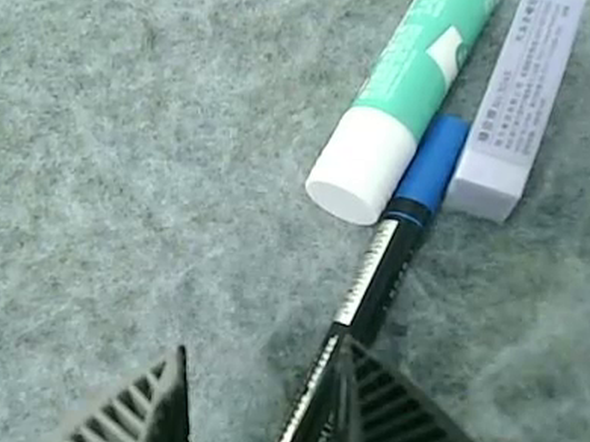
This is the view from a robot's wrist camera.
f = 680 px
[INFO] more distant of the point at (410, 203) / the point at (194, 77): the point at (194, 77)
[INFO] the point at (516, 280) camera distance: 6.7 inches
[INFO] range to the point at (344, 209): 6.8 inches
